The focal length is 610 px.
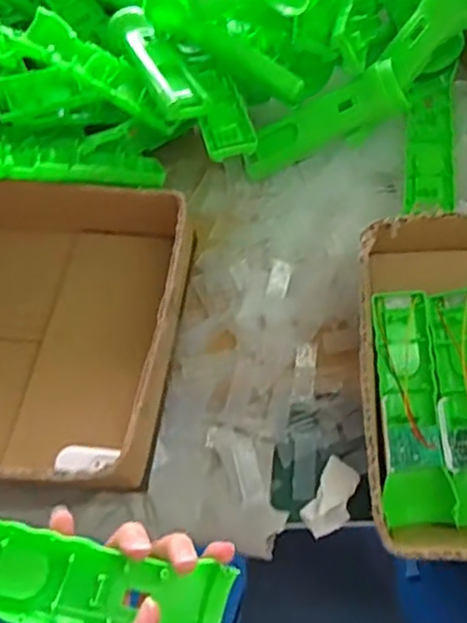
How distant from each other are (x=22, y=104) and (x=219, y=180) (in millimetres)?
179

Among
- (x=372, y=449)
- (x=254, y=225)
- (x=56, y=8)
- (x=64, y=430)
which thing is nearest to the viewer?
(x=372, y=449)

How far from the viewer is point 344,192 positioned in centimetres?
51.8

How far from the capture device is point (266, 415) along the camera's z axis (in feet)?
1.626

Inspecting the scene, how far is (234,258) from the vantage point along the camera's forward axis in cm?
53.1

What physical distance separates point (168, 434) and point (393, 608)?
0.330 meters

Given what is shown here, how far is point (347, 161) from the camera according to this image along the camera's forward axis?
0.524 meters

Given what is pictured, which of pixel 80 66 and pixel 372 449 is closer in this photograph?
pixel 372 449

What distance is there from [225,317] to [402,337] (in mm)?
144

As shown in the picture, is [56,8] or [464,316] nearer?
[464,316]

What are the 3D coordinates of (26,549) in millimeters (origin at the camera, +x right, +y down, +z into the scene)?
(-106, 123, 377)

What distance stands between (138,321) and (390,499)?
0.765 ft

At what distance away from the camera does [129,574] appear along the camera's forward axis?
378mm

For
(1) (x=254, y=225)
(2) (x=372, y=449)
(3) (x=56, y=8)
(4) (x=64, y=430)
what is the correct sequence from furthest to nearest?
(3) (x=56, y=8), (1) (x=254, y=225), (4) (x=64, y=430), (2) (x=372, y=449)

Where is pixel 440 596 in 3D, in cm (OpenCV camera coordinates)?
(21.4, 28.4, 65.6)

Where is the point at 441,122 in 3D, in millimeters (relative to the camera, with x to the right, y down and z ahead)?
(179, -162, 488)

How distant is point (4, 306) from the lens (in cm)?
53.6

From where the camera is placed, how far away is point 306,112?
0.507 m

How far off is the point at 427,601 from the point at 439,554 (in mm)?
302

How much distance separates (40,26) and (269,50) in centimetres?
20.5

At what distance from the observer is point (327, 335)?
1.661 ft

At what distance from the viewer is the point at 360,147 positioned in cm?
52.2

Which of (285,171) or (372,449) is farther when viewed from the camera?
(285,171)
